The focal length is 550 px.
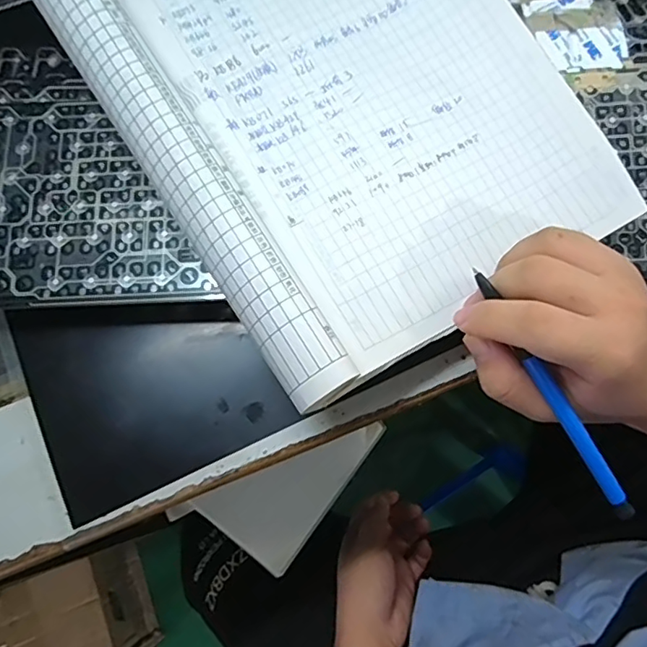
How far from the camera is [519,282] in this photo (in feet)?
0.785

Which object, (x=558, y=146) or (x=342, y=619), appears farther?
(x=342, y=619)

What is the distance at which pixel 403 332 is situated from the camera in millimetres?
276

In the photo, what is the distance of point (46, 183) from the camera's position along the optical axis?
32.9 cm

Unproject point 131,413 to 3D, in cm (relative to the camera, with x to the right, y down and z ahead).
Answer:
(-10.4, 4.9, 31.7)

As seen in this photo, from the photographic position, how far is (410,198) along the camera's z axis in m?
0.294

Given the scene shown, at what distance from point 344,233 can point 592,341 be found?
0.134m

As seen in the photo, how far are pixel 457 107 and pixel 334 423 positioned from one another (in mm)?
192

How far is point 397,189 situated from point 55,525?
10.03 inches

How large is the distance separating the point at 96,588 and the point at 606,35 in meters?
1.014

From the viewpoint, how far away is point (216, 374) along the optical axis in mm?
318

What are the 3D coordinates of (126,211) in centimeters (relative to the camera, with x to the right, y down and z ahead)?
(-10.8, -6.3, 31.9)

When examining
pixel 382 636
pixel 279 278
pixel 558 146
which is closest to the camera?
pixel 279 278

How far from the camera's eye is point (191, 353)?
322mm

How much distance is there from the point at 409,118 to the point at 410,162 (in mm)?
27

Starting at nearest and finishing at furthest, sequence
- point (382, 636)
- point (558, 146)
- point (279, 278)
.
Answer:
1. point (279, 278)
2. point (558, 146)
3. point (382, 636)

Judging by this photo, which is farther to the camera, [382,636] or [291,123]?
[382,636]

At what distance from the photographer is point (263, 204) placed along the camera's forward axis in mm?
293

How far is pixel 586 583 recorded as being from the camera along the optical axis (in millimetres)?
406

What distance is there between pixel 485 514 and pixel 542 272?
95.2cm

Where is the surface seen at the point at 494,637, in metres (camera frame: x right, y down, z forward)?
(0.139, 0.254, 0.436)

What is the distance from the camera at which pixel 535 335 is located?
0.223 m

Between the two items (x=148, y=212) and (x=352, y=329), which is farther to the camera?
(x=148, y=212)
